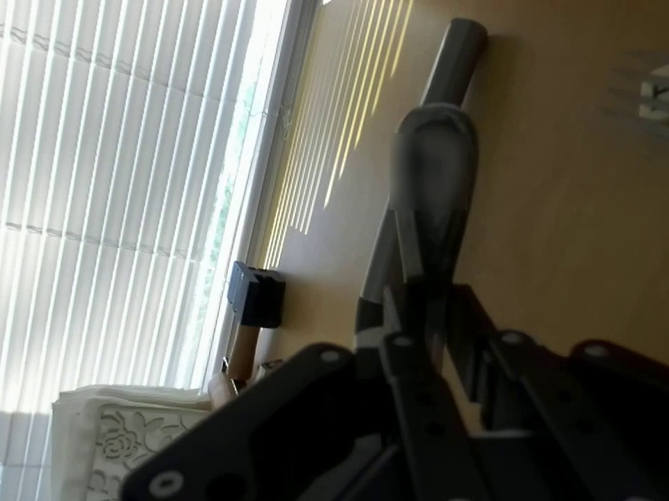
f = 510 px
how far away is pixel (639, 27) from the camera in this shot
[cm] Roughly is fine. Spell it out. nineteen centimetres
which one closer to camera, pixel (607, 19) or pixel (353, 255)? pixel (607, 19)
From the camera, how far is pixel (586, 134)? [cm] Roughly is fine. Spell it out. twenty centimetres
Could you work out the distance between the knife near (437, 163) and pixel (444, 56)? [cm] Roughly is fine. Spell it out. fifteen centimetres
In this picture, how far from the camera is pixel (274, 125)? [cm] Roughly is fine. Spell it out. sixty-four centimetres
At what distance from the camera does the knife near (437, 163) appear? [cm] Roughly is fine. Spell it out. fifteen centimetres
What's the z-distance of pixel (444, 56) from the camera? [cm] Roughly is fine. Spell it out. twenty-seven centimetres
